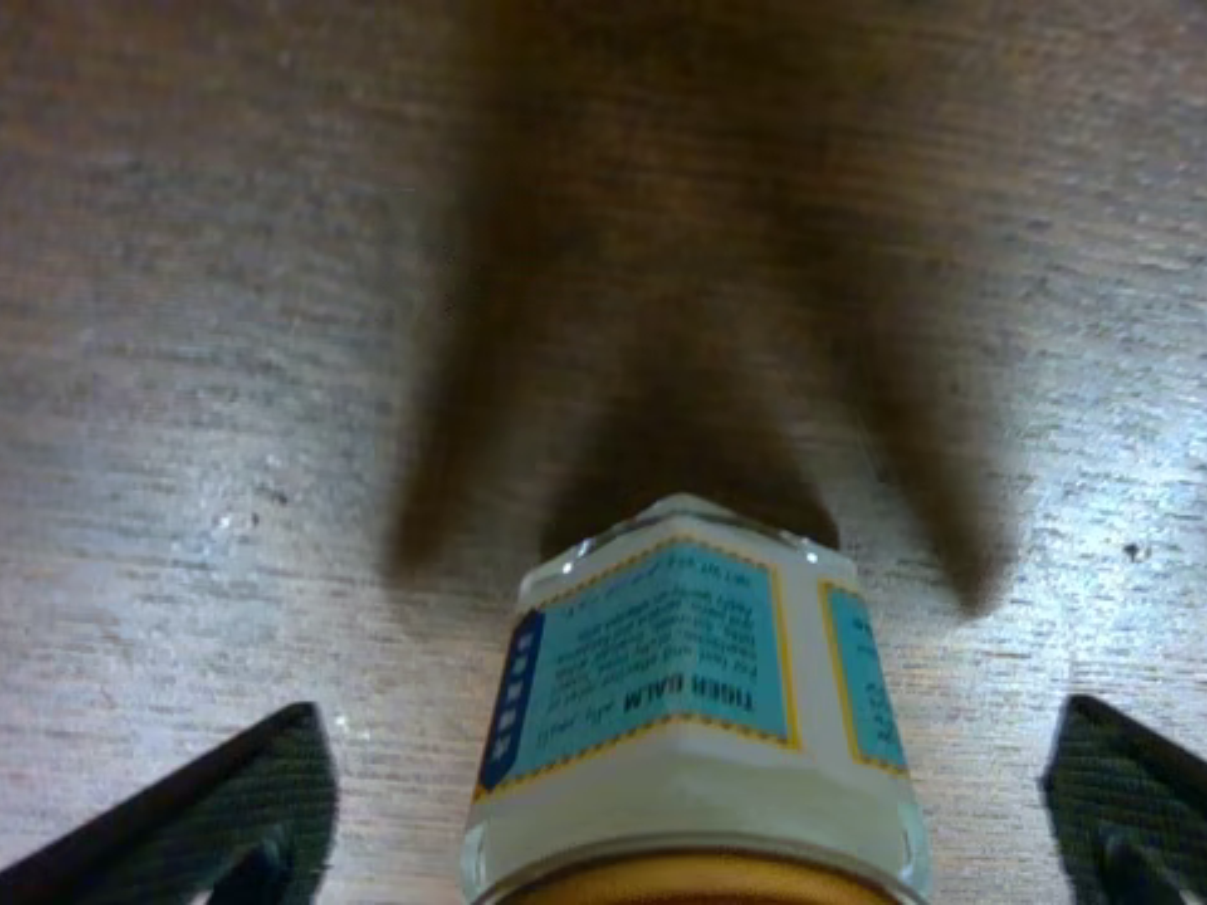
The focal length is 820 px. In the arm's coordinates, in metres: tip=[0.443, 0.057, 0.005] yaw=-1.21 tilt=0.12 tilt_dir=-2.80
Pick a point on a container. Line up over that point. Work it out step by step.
Container: pixel (692, 767)
Spot straight below the gripper: (692, 649)
Error right in the image ≈ 0.001 m
Error up in the image ≈ 0.028 m, after correcting for the viewing angle (in raw pixels, the point is below the landing spot)
Image right, in the arm's axes = (cos(yaw), sin(yaw)) = (cos(-1.21), sin(-1.21)) = (0.353, -0.936)
Image up, in the arm's axes = (-sin(yaw), cos(yaw)) = (0.936, 0.353)
Move = error right × image right + error up × image up = 0.001 × (0.353, -0.936) + 0.028 × (0.936, 0.353) = (0.027, 0.009) m
Target = tip + move = (0.443, 0.057) + (0.027, 0.009) = (0.470, 0.066) m
Distance to move = √(0.027² + 0.009²) = 0.028 m
Lined up to begin with (within 0.02 m)? 0.028 ≥ 0.02, so no
